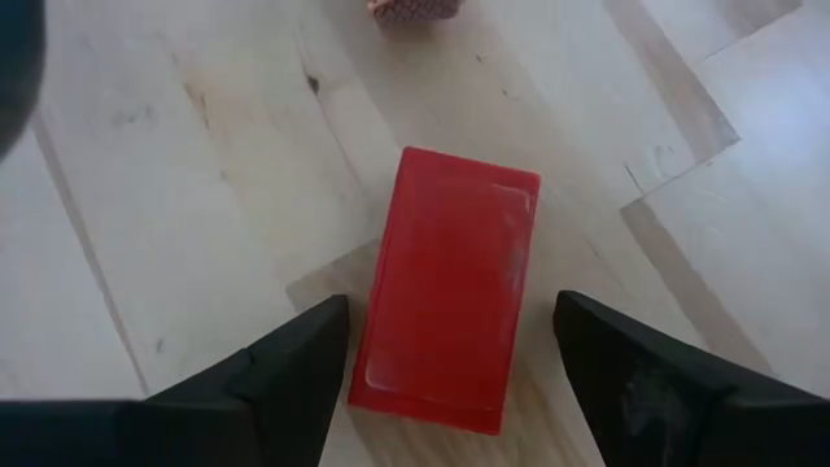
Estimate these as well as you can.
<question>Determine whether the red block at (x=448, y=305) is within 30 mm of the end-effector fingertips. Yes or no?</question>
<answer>Yes</answer>
